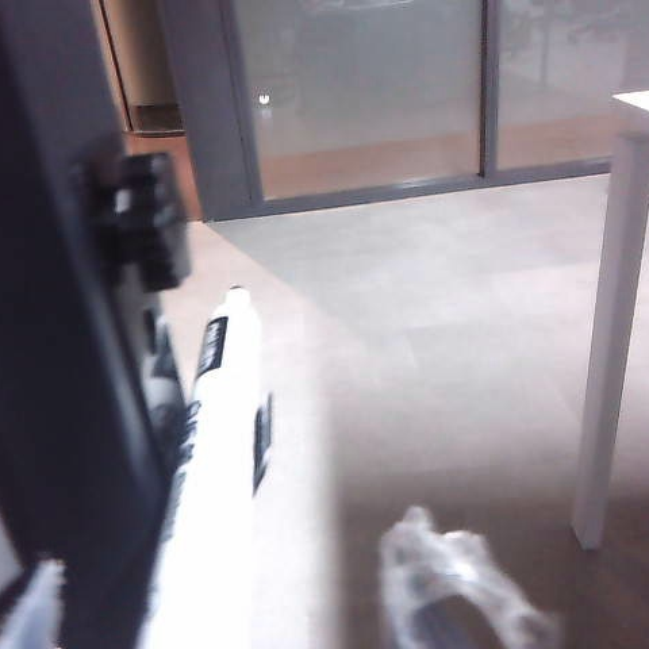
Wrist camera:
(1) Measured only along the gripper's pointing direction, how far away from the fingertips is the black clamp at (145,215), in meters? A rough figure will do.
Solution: About 0.03 m along the axis.
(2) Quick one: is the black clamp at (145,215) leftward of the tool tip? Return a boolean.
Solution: true
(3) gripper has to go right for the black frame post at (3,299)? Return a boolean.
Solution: false
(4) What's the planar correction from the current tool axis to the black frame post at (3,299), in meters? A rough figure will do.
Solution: Shift 0.03 m left and 0.04 m up.
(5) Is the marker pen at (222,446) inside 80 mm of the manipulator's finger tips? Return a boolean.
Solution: true
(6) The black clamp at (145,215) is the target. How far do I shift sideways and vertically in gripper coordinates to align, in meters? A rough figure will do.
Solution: Shift 0.01 m left and 0.05 m up.
